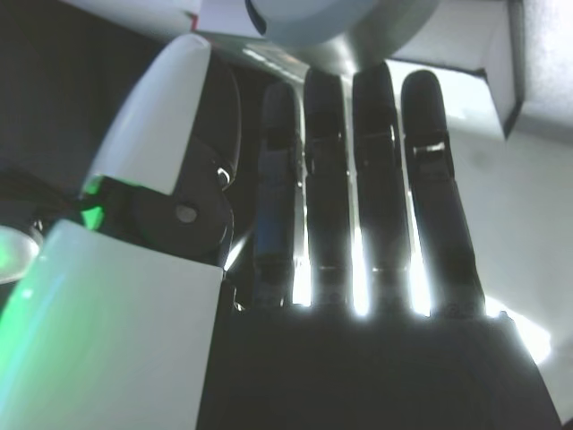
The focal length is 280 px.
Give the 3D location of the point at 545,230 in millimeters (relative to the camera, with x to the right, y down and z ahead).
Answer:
(293, 16, 331)

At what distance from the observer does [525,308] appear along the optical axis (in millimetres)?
355

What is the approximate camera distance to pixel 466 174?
37.2 cm

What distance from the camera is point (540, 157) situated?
325mm

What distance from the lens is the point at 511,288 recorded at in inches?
14.17

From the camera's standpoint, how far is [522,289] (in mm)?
353

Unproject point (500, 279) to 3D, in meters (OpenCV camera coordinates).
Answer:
(0.261, 0.083, 0.365)

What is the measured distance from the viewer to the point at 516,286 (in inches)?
14.05

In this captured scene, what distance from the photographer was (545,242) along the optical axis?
1.091 feet

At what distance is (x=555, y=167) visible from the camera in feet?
1.042

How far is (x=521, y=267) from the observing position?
0.351m
